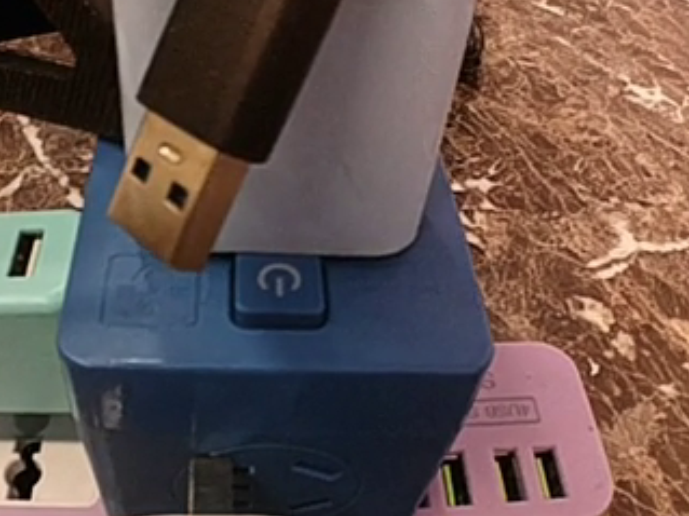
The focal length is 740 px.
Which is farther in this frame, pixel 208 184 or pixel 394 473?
pixel 394 473

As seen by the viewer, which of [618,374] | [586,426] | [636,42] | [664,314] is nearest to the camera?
[586,426]

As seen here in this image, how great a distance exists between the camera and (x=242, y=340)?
0.09 metres

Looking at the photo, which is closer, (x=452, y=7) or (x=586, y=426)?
(x=452, y=7)

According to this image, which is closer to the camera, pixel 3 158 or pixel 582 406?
pixel 582 406

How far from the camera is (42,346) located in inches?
4.75

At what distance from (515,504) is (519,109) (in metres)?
0.21

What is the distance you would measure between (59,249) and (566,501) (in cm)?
11.3

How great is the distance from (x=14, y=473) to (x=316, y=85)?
10.7 cm

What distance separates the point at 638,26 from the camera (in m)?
0.40

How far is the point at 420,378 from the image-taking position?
0.09 metres

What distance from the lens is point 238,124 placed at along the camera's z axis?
2.72 inches

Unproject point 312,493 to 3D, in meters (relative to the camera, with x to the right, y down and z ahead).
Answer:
(-0.005, 0.038, 0.115)

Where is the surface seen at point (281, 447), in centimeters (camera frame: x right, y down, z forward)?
(-0.9, 2.7, 10.4)

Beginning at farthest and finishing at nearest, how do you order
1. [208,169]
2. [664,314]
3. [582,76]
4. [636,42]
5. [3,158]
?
[636,42] > [582,76] > [3,158] > [664,314] > [208,169]

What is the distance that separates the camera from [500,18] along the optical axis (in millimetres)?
380

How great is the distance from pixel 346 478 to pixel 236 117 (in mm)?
65

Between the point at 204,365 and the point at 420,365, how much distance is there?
0.03 meters

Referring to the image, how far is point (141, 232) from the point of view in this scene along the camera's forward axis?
78 mm

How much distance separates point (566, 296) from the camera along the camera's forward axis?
0.768 ft

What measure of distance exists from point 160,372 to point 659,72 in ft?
1.14

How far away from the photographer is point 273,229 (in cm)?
9.6

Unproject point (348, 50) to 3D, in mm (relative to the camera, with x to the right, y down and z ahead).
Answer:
(1, -23, 79)
